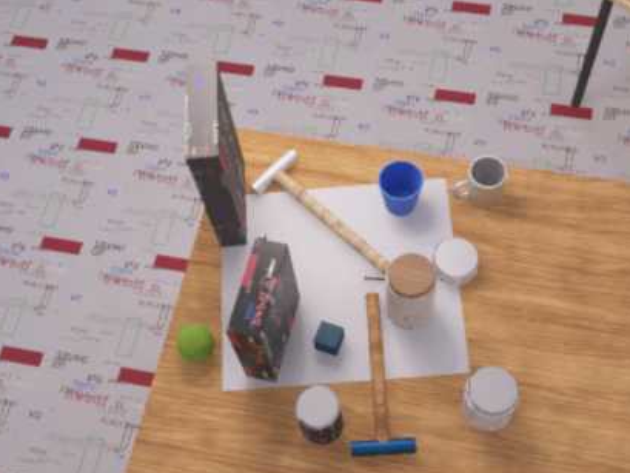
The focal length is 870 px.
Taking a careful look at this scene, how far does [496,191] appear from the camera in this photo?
5.293 ft

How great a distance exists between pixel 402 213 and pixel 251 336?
451 mm

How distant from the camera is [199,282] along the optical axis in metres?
1.64

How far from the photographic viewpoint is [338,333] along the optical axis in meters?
1.52

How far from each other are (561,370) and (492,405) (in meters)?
0.19

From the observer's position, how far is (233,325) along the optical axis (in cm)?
135.9

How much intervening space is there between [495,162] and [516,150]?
86.6 cm

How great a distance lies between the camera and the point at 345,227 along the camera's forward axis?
164.0 cm

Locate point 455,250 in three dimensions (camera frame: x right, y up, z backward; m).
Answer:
(0.256, -0.025, -1.587)

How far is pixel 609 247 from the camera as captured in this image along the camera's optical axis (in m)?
1.60

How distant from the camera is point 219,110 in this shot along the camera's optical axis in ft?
4.81

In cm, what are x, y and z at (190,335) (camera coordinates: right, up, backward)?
(-21.7, -17.1, -150.9)

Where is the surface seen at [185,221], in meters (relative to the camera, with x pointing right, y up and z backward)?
(-0.359, 0.042, -2.440)

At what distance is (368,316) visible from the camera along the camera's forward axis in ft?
5.10

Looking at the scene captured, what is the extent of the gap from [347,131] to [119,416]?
3.348ft

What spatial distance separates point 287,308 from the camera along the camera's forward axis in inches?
59.40
